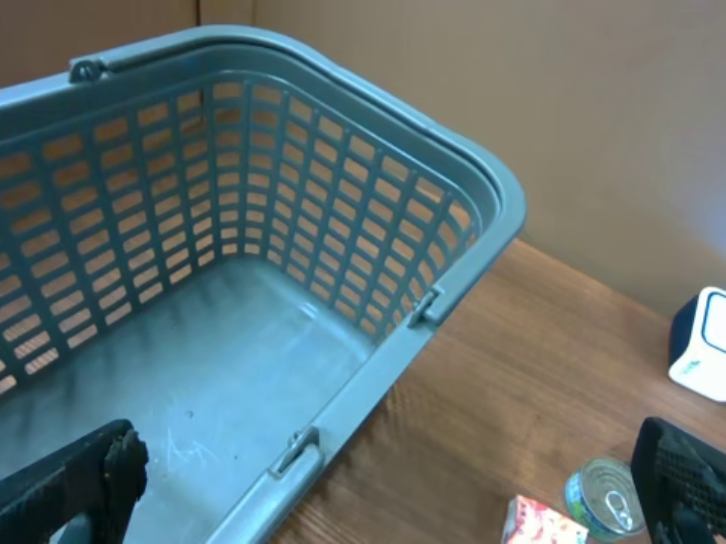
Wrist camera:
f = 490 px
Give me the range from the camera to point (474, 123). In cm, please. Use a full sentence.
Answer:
The estimated depth of point (474, 123) from the camera is 70.1 centimetres.
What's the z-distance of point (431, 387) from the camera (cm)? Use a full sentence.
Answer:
The z-distance from the camera to point (431, 387) is 55.0 centimetres.
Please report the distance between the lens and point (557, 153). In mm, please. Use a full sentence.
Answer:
From the lens, point (557, 153) is about 666 millimetres away.
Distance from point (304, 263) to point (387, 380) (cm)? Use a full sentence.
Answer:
Point (387, 380) and point (304, 263) are 33.0 centimetres apart.
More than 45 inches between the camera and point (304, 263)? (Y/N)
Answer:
N
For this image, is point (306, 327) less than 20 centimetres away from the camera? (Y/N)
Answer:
N
